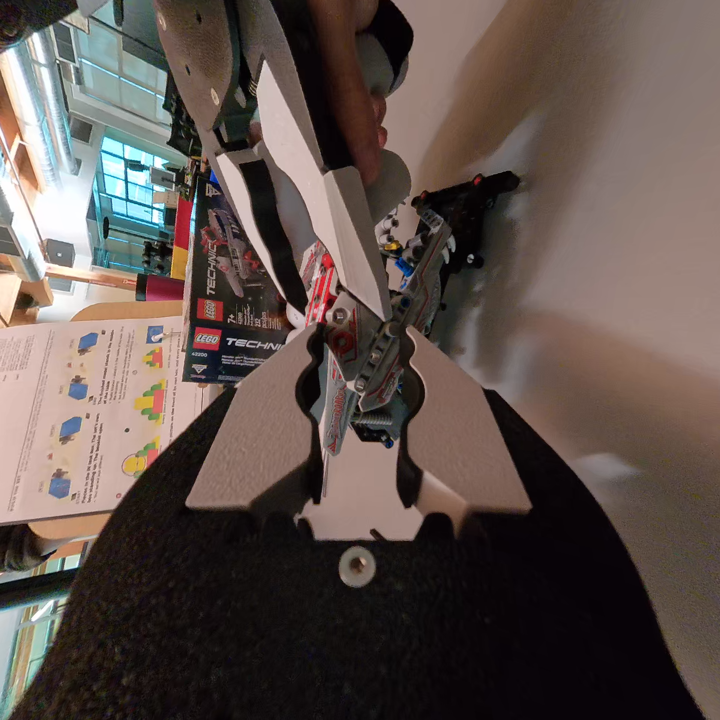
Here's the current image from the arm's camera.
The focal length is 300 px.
farther from camera: pixel column 262, row 169 than pixel column 50, row 76? Return a boolean. -> false
Please verify whether the lens is less than 10in from pixel column 663, row 66. Return a boolean. -> true
From this vantage point, how far off is pixel column 632, row 656? Give it in inches. Just the number. -> 1.7
